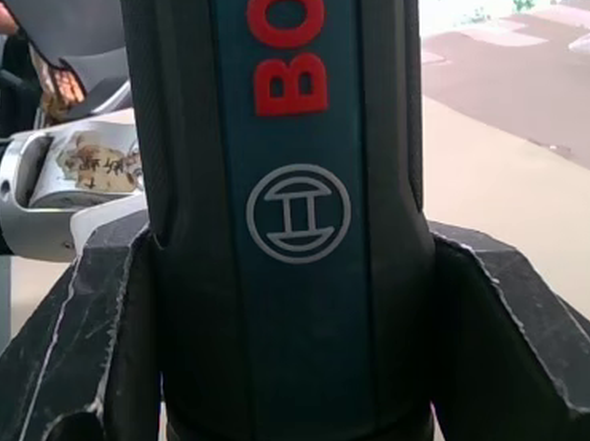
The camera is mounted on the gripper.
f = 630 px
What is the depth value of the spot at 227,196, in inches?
2.7 inches
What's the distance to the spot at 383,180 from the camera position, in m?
0.070 metres
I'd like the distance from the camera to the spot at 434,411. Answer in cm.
9.0 centimetres
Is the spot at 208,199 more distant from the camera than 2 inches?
yes
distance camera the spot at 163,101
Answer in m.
0.066 metres
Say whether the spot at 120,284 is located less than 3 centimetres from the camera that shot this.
no
